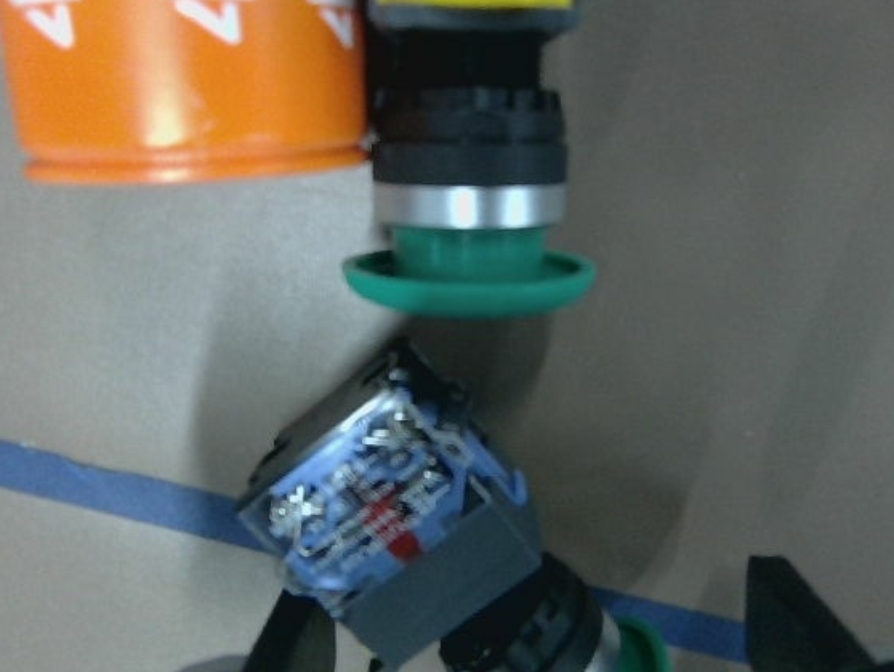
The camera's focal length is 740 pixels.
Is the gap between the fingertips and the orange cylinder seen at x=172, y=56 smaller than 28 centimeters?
Yes.
